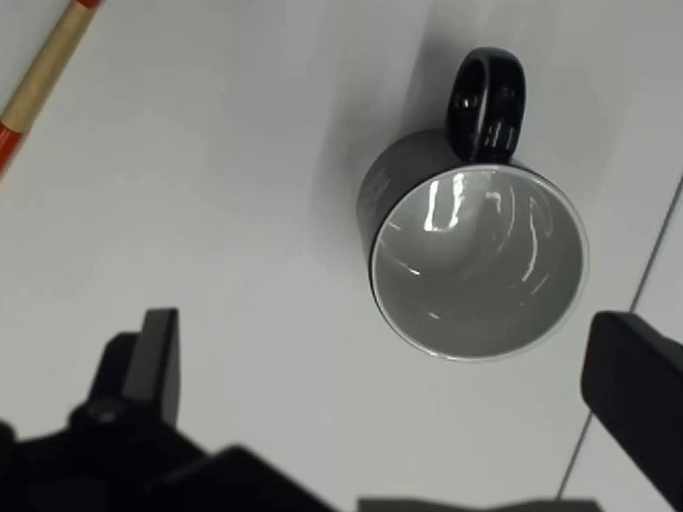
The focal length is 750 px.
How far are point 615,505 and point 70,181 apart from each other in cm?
36.0

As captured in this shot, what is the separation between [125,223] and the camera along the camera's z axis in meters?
0.399

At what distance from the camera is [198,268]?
0.408 m

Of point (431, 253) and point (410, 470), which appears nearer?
point (431, 253)

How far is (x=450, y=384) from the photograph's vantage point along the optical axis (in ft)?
1.420

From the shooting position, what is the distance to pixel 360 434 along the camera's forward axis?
17.35 inches

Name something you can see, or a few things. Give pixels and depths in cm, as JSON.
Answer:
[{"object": "red-and-tan pen", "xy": [32, 93], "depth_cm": 36.6}, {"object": "mug", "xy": [476, 277], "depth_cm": 38.4}]

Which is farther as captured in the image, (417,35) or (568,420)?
(568,420)

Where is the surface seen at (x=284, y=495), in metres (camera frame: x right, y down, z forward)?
(-0.007, 0.029, 0.091)

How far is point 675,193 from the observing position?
0.404 m

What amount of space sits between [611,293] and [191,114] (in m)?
0.241

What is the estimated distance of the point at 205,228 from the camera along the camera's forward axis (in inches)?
15.80

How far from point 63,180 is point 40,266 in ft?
0.174

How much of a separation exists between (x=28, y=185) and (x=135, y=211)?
6.1 centimetres

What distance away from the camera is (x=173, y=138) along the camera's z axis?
0.386 metres

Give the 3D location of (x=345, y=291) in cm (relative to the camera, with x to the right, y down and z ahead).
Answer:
(0.1, 1.9, 41.5)

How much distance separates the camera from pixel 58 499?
0.107 metres

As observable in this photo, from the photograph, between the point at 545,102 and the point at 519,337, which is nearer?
the point at 519,337
